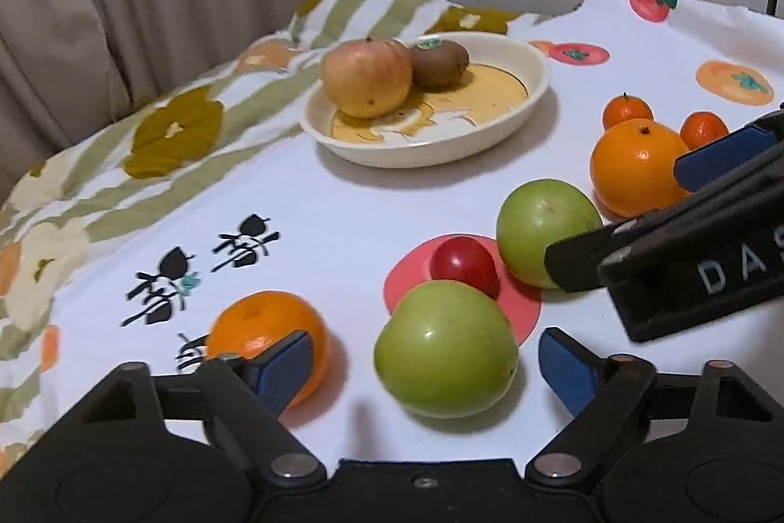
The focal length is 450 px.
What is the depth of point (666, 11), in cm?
42.0
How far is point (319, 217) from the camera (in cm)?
29.4
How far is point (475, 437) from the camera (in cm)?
17.3
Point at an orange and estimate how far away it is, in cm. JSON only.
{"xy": [633, 161], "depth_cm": 21.4}
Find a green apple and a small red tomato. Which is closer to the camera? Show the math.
Green apple: at (543, 212), depth ≈ 19.7 cm
Small red tomato: at (702, 128), depth ≈ 24.1 cm
Comparison: 19.7 < 24.1
Closer to the camera: green apple
